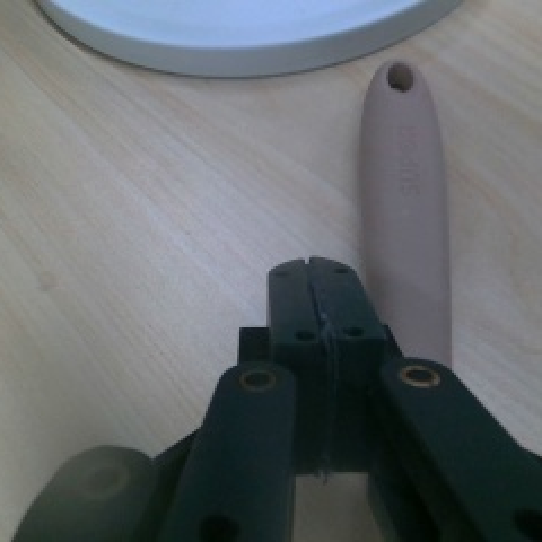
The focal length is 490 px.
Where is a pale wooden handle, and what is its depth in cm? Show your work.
Position in the image: (403, 193)
Opposite edges: (363, 217), (449, 213)
Size in the image = √((449 − 363)² + (217 − 213)²) = 86 px
Actual size ≈ 2.3 cm
Distance = focal length × actual size / size in the image = 490 × 2.3 / 86 = 13.1 cm
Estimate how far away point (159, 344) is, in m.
0.133
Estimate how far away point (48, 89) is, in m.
0.174
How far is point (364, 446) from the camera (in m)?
0.077
